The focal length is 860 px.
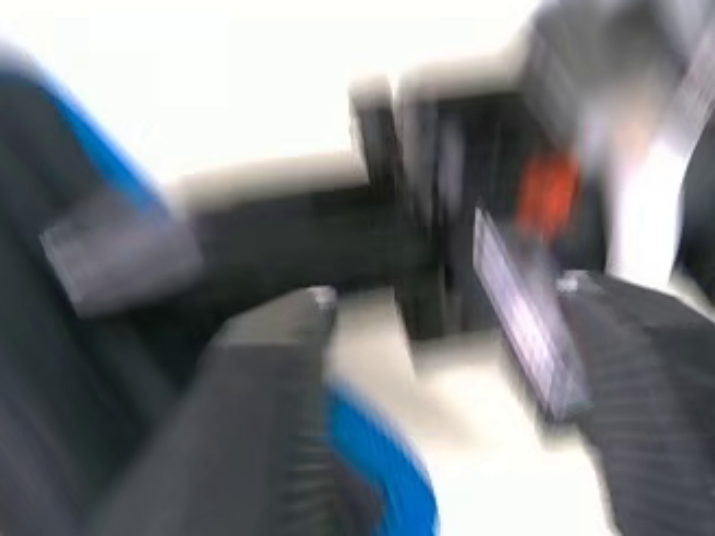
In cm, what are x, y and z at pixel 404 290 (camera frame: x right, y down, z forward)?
(0.9, 0.4, 16.3)

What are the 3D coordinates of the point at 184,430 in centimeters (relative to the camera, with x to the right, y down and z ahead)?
(-1.4, 1.3, 7.1)

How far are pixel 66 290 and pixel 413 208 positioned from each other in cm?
6.7

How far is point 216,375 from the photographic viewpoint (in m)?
0.08

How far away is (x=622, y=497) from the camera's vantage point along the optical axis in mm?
79

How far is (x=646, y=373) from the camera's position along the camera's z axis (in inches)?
2.98

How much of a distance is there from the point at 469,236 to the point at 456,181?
11 millimetres

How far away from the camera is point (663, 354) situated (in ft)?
0.25

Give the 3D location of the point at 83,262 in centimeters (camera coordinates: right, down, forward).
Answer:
(-5.0, -0.1, 15.8)

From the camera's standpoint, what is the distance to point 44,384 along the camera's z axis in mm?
144

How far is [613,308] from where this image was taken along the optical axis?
8.6cm

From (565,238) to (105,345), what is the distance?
0.09 metres

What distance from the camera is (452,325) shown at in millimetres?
166

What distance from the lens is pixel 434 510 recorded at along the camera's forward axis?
0.556 feet

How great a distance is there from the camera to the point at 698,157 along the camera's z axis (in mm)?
156
